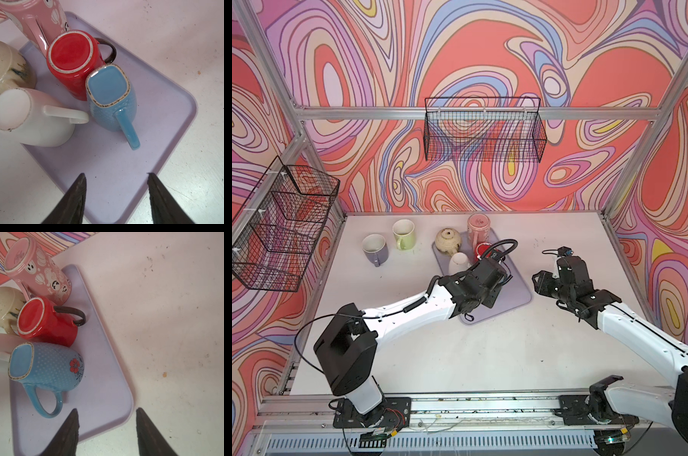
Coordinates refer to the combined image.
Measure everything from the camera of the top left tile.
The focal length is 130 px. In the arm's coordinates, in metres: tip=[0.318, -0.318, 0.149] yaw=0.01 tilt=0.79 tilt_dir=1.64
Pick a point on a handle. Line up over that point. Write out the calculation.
Handle: pixel (127, 131)
Going straight down, the gripper lands at: (119, 166)
Offset right in the image ~ 0.012 m
Offset up in the image ~ 0.045 m
Image right, in the arm's axes = (cos(yaw), sin(yaw)) = (cos(0.01), sin(0.01)) = (1.000, 0.010)
Image up, in the arm's axes = (-sin(yaw), cos(yaw)) = (-0.010, 1.000)
Move = offset right * image right + offset up * image up = 0.012 * (1.000, 0.010) + 0.045 * (-0.010, 1.000) = (0.012, 0.045) m
Target = tip + move = (0.318, -0.318) + (0.012, 0.045) = (0.330, -0.273) m
Length of the move = sqrt(0.012**2 + 0.045**2) = 0.047 m
Already lined up (within 0.02 m)? 0.047 >= 0.02, so no
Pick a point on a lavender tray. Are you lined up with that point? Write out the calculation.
Lavender tray: pixel (165, 139)
Going straight down, the gripper lands at: (119, 166)
Offset right in the image ~ 0.084 m
Offset up in the image ~ 0.042 m
Image right, in the arm's axes = (cos(yaw), sin(yaw)) = (cos(0.01), sin(0.01)) = (1.000, 0.010)
Image up, in the arm's axes = (-sin(yaw), cos(yaw)) = (-0.010, 1.000)
Move = offset right * image right + offset up * image up = 0.084 * (1.000, 0.010) + 0.042 * (-0.010, 1.000) = (0.084, 0.043) m
Target = tip + move = (0.318, -0.318) + (0.084, 0.043) = (0.402, -0.275) m
Length of the move = sqrt(0.084**2 + 0.043**2) = 0.094 m
Lined up (within 0.02 m)? 0.094 >= 0.02, so no
